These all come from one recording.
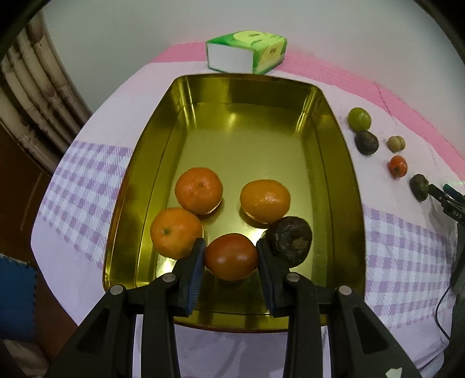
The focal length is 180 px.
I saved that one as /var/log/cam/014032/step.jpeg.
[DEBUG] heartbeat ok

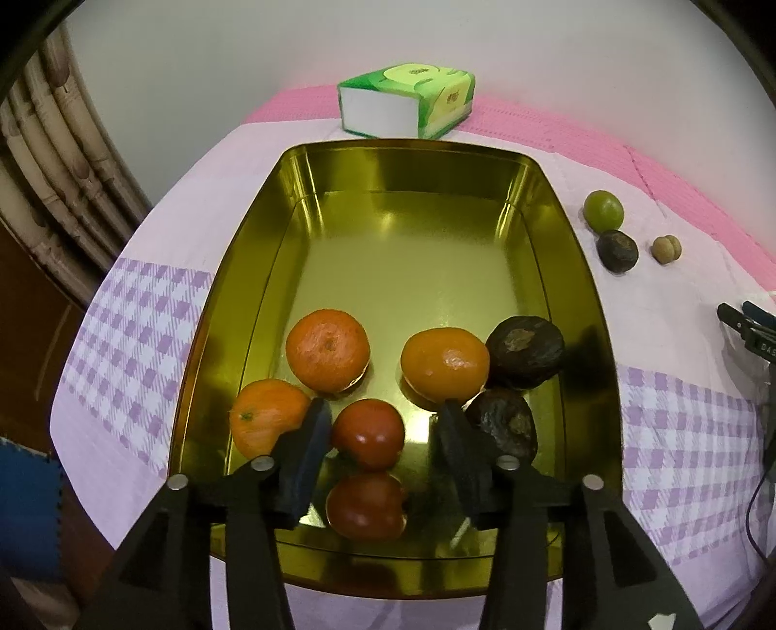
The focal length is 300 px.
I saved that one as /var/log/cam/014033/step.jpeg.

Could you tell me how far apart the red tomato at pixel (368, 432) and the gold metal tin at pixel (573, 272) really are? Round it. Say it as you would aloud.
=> Thirteen centimetres
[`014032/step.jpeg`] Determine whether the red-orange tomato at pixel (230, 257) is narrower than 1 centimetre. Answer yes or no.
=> No
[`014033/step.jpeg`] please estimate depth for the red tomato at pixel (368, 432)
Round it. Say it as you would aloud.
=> Eleven centimetres
